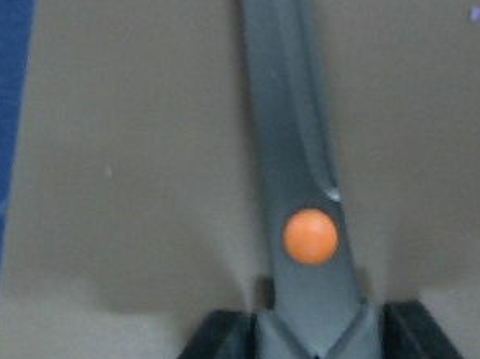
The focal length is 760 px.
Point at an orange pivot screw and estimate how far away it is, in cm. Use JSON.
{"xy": [311, 234], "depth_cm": 13.9}
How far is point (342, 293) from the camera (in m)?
0.141
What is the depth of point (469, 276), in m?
0.151
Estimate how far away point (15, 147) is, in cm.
14.1
